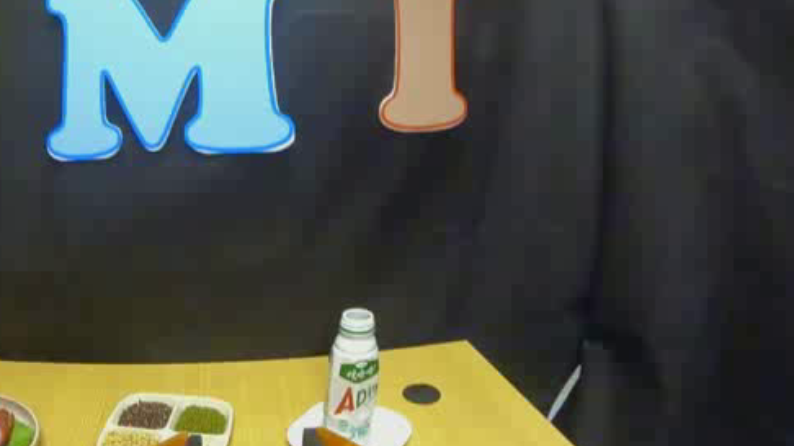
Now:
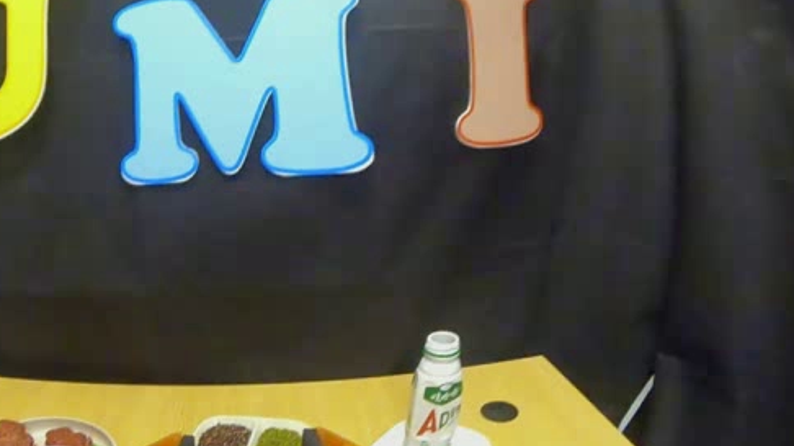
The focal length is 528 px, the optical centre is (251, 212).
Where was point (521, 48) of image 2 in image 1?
[449, 35]
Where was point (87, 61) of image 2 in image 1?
[19, 38]
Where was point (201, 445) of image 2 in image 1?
[125, 422]
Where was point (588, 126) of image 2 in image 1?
[515, 114]
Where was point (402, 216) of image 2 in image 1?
[323, 199]
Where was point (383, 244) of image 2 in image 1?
[301, 224]
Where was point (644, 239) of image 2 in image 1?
[570, 228]
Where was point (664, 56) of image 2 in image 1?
[597, 50]
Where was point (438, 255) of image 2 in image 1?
[357, 237]
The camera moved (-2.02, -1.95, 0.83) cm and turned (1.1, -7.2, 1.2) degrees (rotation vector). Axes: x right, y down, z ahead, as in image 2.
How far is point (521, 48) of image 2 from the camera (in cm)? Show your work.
Same point in image 1: (449, 35)
Lens distortion: too large to triangulate
Estimated depth ≈ 67.4 cm
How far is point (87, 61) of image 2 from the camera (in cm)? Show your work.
Same point in image 1: (19, 38)
Lens distortion: too large to triangulate
Estimated depth ≈ 68.1 cm
